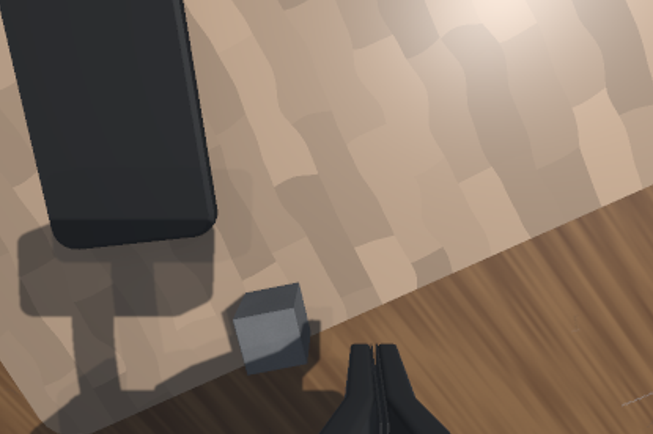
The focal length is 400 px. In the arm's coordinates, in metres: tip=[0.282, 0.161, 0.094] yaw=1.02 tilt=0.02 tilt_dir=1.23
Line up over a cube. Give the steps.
Cube: pixel (273, 329)
Spot straight below the gripper: (361, 292)
Gap right in the picture ≈ -0.036 m
Gap up in the picture ≈ -0.004 m
Picture right, in the arm's axes = (cos(yaw), sin(yaw)) = (cos(1.02), sin(1.02)) = (0.523, 0.852)
Picture up, in the arm's axes = (-sin(yaw), cos(yaw)) = (-0.852, 0.523)
Move = gap right × picture right + gap up × picture up = -0.036 × (0.523, 0.852) + (-0.004) × (-0.852, 0.523) = (-0.015, -0.033) m
New position = tip + move = (0.282, 0.161) + (-0.015, -0.033) = (0.267, 0.128) m
Distance to move = √((-0.015)² + (-0.033)²) = 0.036 m
Lined up already (within 0.02 m)? 0.036 ≥ 0.02, so no
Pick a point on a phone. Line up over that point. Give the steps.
Phone: pixel (101, 52)
Spot straight below the gripper: (361, 292)
Gap right in the picture ≈ -0.103 m
Gap up in the picture ≈ 0.103 m
Picture right, in the arm's axes = (cos(yaw), sin(yaw)) = (cos(1.02), sin(1.02)) = (0.523, 0.852)
Picture up, in the arm's axes = (-sin(yaw), cos(yaw)) = (-0.852, 0.523)
Move = gap right × picture right + gap up × picture up = -0.103 × (0.523, 0.852) + 0.103 × (-0.852, 0.523) = (-0.142, -0.034) m
New position = tip + move = (0.282, 0.161) + (-0.142, -0.034) = (0.140, 0.127) m
Distance to move = √((-0.142)² + (-0.034)²) = 0.146 m
Lined up already (within 0.02 m)? 0.146 ≥ 0.02, so no
